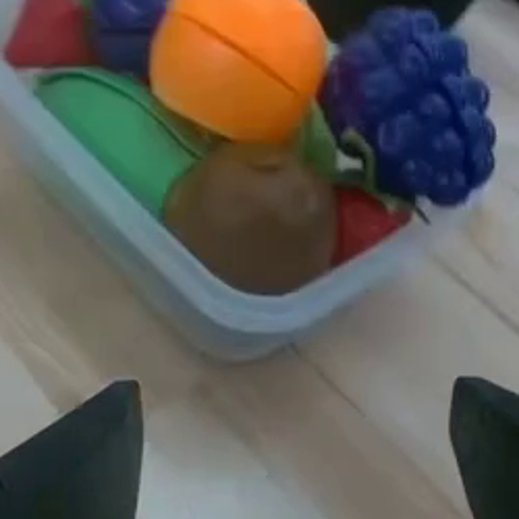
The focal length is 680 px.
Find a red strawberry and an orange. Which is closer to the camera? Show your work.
Red strawberry: at (50, 36), depth ≈ 23.7 cm
Orange: at (239, 42), depth ≈ 18.6 cm
Comparison: 18.6 < 23.7
Closer: orange
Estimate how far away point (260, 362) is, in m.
0.229
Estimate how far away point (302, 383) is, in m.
0.227
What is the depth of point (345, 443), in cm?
21.6
